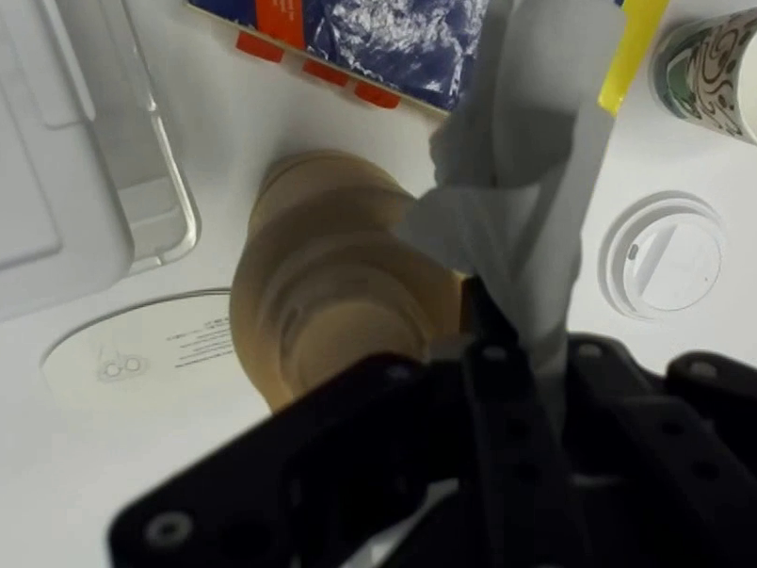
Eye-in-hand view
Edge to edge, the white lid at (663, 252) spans 8.3 centimeters.
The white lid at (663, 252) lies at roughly 45.1 centimeters from the camera.
